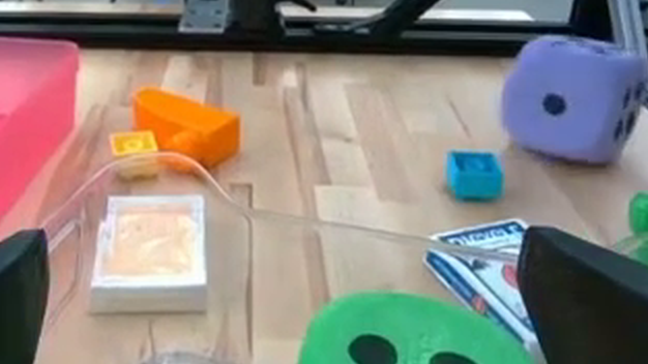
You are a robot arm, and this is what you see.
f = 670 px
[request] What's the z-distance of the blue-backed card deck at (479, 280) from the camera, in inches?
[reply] Roughly 14 in.
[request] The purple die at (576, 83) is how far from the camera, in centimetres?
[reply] Depth: 50 cm.
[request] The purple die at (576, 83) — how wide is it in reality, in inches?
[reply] Around 4 in across.
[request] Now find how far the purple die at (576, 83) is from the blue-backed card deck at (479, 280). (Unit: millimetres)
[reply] approx 219 mm
